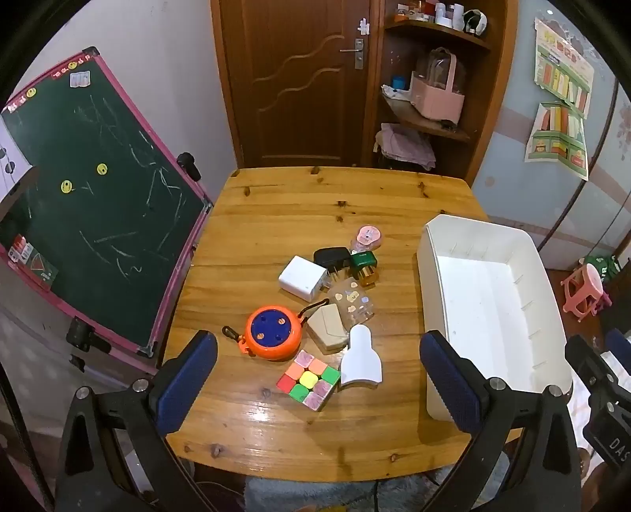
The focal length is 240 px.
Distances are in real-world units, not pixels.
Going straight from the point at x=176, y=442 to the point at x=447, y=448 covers 37.6 cm.
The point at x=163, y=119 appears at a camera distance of 71.2 cm.
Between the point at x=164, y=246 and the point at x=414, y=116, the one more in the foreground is the point at x=164, y=246.
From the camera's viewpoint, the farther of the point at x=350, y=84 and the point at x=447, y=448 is the point at x=350, y=84.
